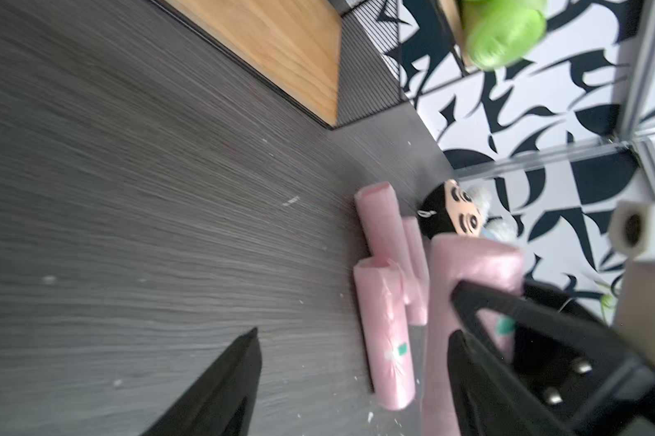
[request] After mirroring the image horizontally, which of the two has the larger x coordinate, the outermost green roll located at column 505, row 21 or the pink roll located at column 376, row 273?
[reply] the pink roll
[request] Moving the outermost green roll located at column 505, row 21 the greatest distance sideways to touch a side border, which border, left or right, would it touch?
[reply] left
